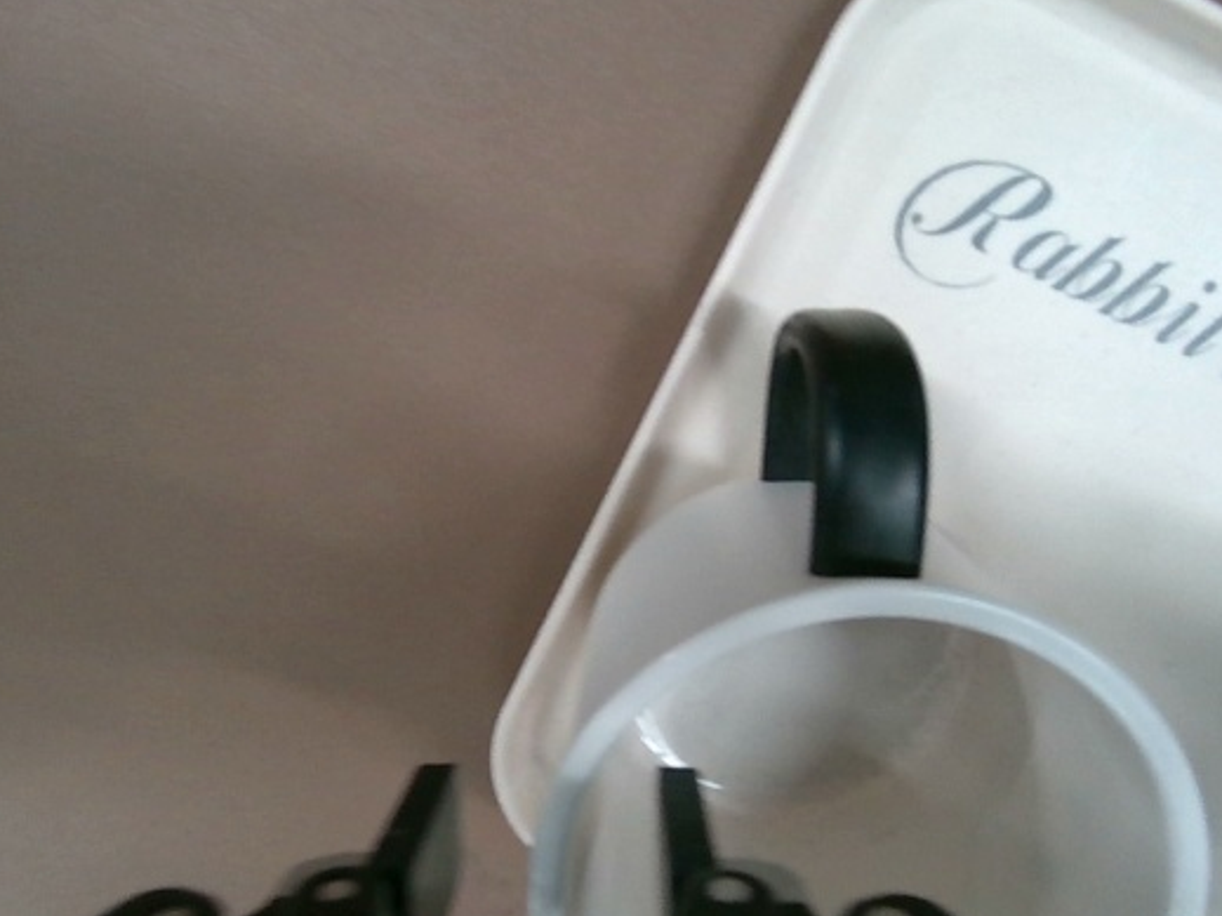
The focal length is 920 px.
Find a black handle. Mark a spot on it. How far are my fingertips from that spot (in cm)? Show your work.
Where the fingertips would meet: pixel (553, 849), depth ≈ 16.4 cm
Black handle: pixel (851, 434), depth ≈ 12.4 cm
Ahead = object depth - fingertip depth = 12.4 - 16.4 = -4.0 cm
Right of the fingertips ≈ 4.3 cm
Down from the fingertips ≈ -7.2 cm
Straight-line distance = √(ahead² + right² + down²) = √((-4.0)² + 4.3² + (-7.2)²) = 9.3 cm
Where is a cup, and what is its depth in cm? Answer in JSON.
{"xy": [886, 742], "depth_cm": 21.5}
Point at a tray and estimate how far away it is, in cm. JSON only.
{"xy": [1169, 168], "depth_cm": 18.1}
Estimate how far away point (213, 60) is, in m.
0.18
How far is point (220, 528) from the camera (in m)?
0.21
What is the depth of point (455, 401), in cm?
20.2
